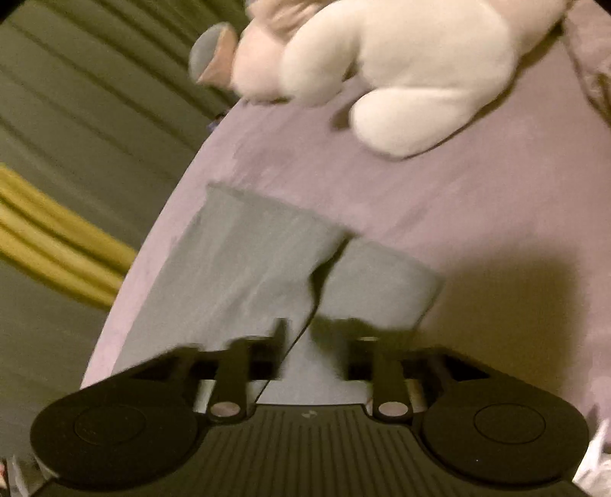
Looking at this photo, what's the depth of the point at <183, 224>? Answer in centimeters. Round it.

40 cm.

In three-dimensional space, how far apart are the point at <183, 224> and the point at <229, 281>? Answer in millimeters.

186 mm.

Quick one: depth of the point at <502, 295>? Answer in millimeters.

135 mm.

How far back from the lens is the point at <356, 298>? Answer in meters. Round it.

0.19 m.

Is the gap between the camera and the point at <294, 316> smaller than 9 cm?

No.

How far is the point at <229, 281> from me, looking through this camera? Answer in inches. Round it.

11 in.

